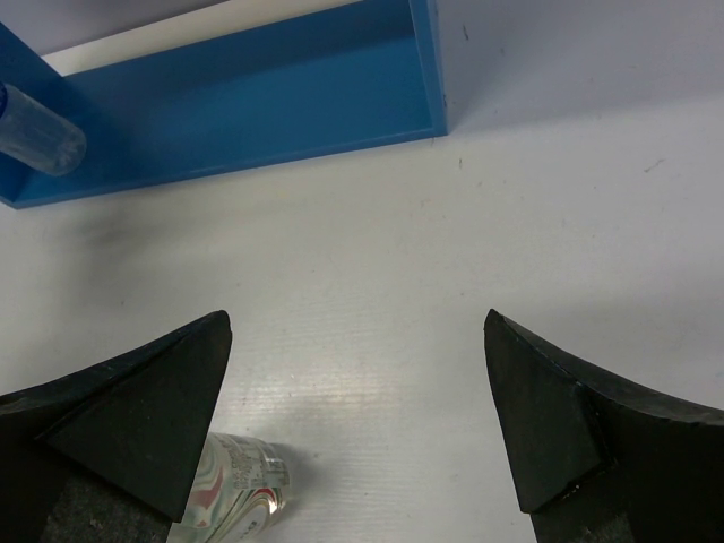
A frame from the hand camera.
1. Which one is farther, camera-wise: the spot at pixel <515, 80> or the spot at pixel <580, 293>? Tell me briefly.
The spot at pixel <515, 80> is further.
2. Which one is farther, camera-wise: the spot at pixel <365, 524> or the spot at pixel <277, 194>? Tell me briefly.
The spot at pixel <277, 194> is further.
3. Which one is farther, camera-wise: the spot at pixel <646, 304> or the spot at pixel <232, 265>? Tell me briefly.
The spot at pixel <232, 265> is further.
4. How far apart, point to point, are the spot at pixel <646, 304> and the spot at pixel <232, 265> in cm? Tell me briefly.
I'd say 33.4 cm.
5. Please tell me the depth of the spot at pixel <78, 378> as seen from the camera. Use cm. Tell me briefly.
I'd say 8.9 cm.
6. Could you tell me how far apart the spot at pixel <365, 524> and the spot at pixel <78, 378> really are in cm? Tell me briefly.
Close to 26.0 cm.
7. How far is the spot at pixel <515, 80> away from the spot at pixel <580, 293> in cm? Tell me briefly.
About 21.0 cm apart.
